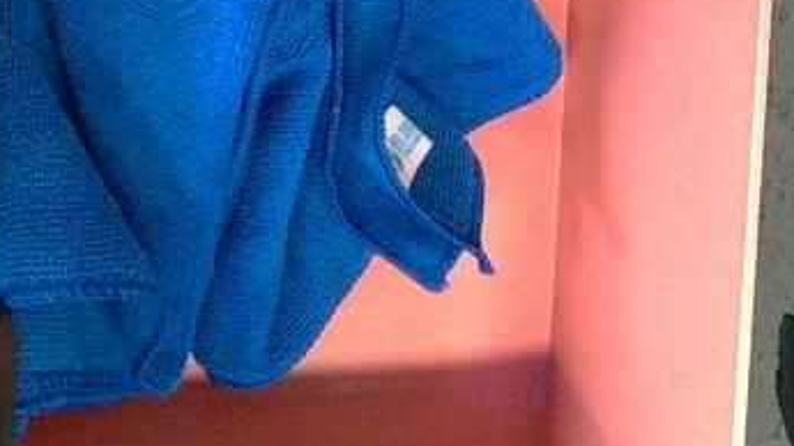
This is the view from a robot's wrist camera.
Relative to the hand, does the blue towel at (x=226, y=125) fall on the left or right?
Confirmed: left.
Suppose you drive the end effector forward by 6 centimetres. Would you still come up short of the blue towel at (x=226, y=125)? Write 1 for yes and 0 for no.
1
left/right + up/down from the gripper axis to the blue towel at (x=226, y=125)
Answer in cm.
The sideways and vertical offset from the gripper's axis to the blue towel at (x=226, y=125) is 3.1 centimetres to the left and 6.1 centimetres down.
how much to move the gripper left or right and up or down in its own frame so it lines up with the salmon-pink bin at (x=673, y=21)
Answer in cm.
You'd move 11.1 centimetres to the right and 5.1 centimetres down.
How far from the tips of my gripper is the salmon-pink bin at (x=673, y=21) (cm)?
Roughly 23.5 centimetres.
